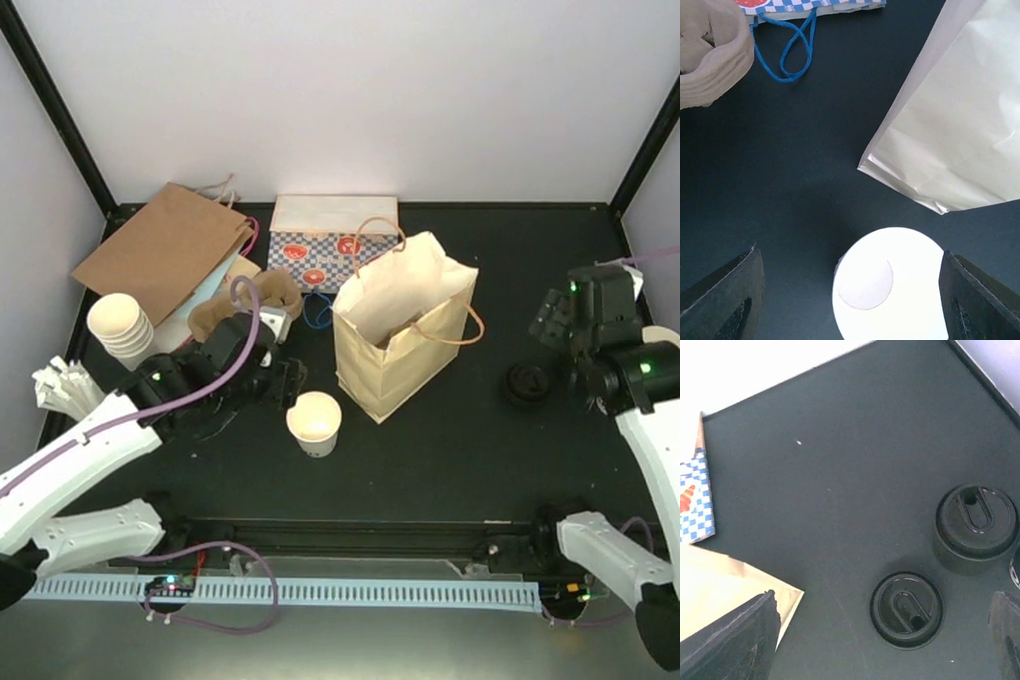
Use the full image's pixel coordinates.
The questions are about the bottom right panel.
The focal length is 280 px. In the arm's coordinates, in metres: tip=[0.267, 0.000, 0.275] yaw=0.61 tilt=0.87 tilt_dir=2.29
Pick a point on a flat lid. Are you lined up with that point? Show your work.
Flat lid: pixel (906, 609)
Going straight down, the gripper lands at: (911, 624)
Error right in the picture ≈ -0.005 m
Error up in the picture ≈ 0.016 m
Picture right, in the arm's axes = (cos(yaw), sin(yaw)) = (cos(0.61), sin(0.61)) = (0.820, 0.573)
Picture up, in the arm's axes = (-sin(yaw), cos(yaw)) = (-0.573, 0.820)
Move = error right × picture right + error up × picture up = -0.005 × (0.820, 0.573) + 0.016 × (-0.573, 0.820) = (-0.013, 0.010) m
Goal = tip + move = (0.267, 0.000) + (-0.013, 0.010) = (0.254, 0.010) m
Length of the move = √((-0.013)² + 0.010²) = 0.016 m
Lined up (within 0.02 m)? 0.016 < 0.02, so yes
